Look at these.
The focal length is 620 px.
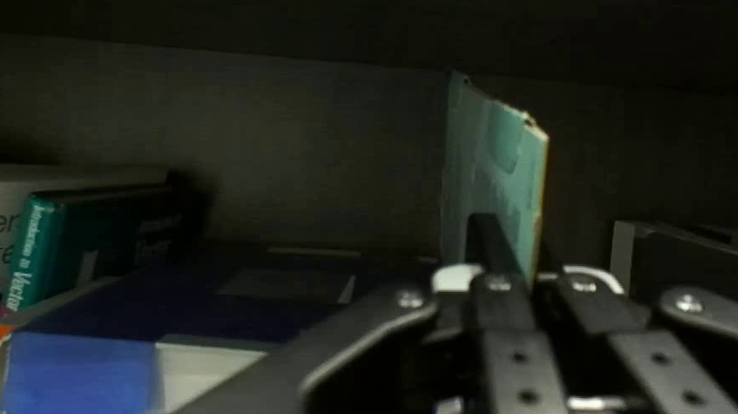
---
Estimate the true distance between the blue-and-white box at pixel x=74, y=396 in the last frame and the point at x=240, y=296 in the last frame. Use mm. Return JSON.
{"value_mm": 106}
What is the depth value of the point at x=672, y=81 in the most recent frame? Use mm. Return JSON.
{"value_mm": 453}
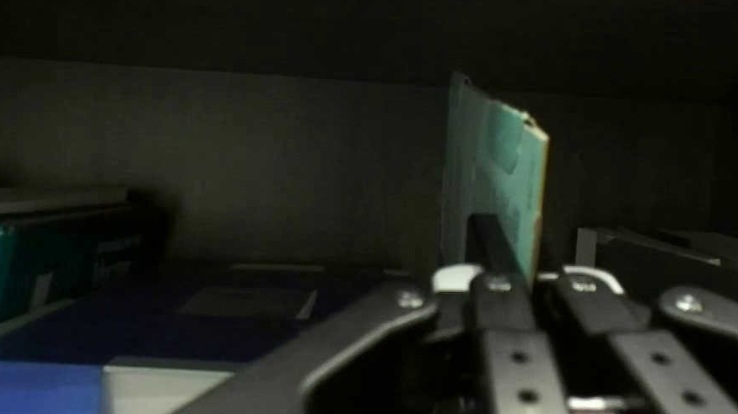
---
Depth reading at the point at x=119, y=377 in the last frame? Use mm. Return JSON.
{"value_mm": 274}
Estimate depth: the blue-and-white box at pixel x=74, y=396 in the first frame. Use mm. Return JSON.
{"value_mm": 272}
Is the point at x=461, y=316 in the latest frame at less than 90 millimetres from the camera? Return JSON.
{"value": false}
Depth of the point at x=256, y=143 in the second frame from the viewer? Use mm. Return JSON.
{"value_mm": 523}
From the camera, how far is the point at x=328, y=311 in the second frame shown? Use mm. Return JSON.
{"value_mm": 370}
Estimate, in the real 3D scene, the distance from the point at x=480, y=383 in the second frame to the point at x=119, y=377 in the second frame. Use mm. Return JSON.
{"value_mm": 226}
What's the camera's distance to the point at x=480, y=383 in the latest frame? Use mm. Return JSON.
{"value_mm": 91}
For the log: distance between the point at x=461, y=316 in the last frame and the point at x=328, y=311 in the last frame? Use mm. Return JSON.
{"value_mm": 254}
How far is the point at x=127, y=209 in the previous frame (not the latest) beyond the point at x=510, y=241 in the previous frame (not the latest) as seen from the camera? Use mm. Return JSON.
{"value_mm": 259}
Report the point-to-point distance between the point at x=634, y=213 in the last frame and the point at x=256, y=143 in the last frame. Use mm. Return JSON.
{"value_mm": 328}
